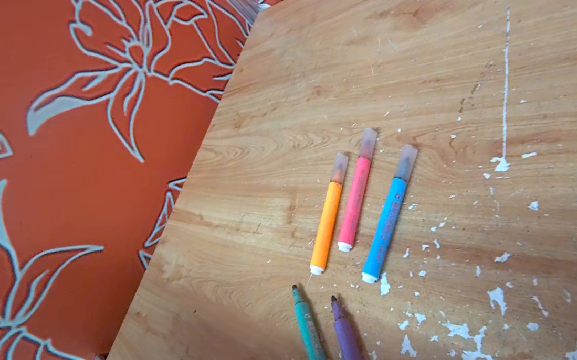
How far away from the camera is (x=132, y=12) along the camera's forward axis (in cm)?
69.3

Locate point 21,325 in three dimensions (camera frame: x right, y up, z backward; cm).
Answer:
(-41.0, -21.5, -57.6)

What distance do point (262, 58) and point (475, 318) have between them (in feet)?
1.92

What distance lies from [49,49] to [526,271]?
708 millimetres

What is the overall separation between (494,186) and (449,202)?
3.9 centimetres

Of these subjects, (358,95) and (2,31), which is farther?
(2,31)

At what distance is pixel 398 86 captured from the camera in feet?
1.36

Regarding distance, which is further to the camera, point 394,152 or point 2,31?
point 2,31

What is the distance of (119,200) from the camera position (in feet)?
2.21

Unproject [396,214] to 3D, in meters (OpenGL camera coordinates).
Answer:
(0.105, -0.031, -0.330)

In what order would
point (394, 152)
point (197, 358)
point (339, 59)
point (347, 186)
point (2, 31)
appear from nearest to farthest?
point (394, 152) → point (347, 186) → point (197, 358) → point (339, 59) → point (2, 31)

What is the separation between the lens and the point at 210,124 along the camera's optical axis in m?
0.79

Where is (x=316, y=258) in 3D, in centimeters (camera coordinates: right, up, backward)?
(3.0, -7.8, -36.7)

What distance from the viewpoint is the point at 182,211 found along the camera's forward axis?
0.65 metres

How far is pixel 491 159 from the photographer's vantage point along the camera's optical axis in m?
0.29

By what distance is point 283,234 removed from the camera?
17.34 inches

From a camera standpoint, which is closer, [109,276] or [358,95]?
[358,95]

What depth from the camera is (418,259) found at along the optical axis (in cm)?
30.0

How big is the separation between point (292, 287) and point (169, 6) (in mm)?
603

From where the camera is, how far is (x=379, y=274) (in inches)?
12.40

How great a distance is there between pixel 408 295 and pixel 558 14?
0.28 metres

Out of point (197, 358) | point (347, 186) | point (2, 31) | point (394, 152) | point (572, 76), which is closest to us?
point (572, 76)

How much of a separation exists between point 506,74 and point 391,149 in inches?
4.94
